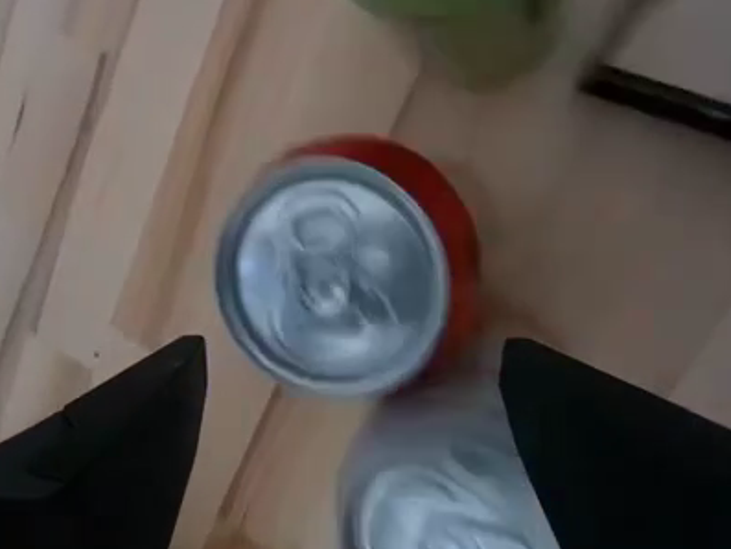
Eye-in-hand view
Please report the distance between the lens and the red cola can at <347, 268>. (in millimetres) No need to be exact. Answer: 140
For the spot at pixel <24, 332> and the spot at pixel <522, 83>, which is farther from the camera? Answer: spot at pixel <24, 332>
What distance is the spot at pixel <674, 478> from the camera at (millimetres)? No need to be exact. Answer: 68
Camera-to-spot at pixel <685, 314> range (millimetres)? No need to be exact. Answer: 237
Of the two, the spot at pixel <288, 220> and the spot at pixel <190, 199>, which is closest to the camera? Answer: spot at pixel <288, 220>
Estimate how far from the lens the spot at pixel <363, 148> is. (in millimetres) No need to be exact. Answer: 144
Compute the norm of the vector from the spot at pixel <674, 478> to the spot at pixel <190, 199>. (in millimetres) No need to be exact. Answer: 248
